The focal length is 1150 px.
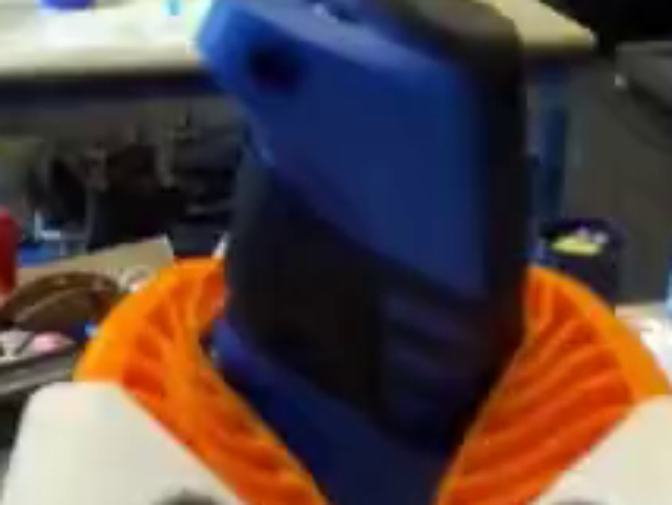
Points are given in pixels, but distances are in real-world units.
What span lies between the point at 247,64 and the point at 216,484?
1.64 inches

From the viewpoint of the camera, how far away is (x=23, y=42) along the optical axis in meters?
2.08

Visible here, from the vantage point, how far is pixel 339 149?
11.3cm

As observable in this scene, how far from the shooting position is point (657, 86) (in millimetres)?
3967

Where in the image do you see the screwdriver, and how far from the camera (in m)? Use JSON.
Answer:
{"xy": [370, 263], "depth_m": 0.116}

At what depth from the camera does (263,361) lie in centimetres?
12.3

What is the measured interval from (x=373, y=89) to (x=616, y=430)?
0.04 metres

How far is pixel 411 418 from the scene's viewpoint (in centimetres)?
12.1

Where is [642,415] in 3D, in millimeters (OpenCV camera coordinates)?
(28, 15, 106)

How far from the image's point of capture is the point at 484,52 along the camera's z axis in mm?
110

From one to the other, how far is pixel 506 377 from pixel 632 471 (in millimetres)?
22

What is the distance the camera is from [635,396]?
11.0cm

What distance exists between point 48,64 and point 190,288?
77.84 inches

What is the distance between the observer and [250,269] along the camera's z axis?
122 millimetres

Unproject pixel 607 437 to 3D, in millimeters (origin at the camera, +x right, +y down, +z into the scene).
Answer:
(24, 16, 103)
